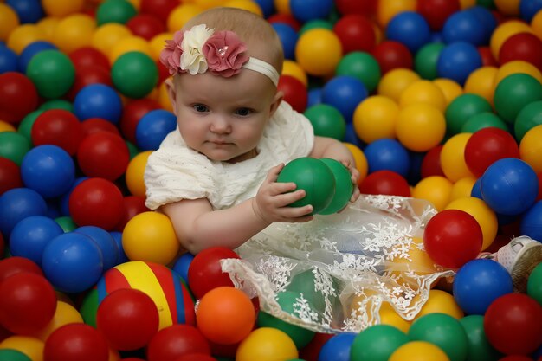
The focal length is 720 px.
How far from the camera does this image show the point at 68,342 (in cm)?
143

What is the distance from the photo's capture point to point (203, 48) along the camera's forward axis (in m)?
1.78

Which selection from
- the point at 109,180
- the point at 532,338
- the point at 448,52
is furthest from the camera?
the point at 448,52

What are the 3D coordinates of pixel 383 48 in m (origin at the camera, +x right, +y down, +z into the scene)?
(0.43, -0.50, 2.74)

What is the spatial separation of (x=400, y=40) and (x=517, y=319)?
1578 millimetres

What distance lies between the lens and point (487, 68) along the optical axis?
8.20 ft

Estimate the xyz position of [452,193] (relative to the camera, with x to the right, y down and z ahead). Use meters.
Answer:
(0.53, 0.04, 2.11)

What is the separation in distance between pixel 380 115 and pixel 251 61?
743mm

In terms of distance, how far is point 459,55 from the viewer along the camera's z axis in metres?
2.59

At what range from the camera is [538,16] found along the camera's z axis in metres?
2.55

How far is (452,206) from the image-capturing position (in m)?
1.93

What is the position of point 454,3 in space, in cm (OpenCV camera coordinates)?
(72, -69, 281)

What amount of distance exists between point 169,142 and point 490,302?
947 millimetres

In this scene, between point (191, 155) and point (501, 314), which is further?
point (191, 155)

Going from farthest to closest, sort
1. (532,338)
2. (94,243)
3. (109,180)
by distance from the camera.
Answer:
(109,180)
(94,243)
(532,338)

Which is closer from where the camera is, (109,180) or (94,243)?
(94,243)

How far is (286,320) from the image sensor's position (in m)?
1.59

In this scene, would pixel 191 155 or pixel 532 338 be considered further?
pixel 191 155

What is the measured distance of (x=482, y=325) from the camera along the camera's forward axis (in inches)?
61.4

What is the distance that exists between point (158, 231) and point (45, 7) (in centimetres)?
159

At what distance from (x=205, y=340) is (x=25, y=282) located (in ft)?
1.32

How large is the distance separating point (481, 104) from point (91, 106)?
1278mm

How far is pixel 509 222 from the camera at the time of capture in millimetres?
1936
